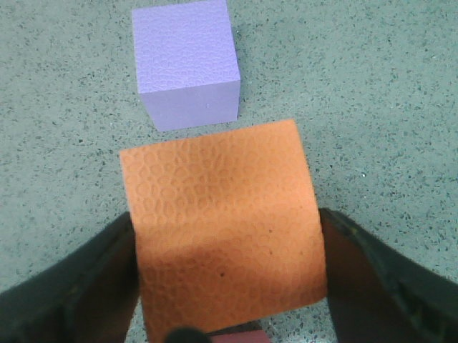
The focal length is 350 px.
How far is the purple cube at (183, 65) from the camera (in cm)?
20.4
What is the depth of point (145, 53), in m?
0.211
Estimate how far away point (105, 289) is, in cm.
8.4
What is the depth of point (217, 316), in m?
0.103
